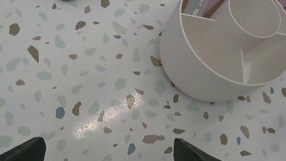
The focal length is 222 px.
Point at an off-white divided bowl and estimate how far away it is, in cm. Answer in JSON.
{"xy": [202, 64], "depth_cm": 23.3}
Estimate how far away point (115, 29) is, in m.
0.33
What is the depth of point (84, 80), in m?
0.30
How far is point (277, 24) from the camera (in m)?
0.23
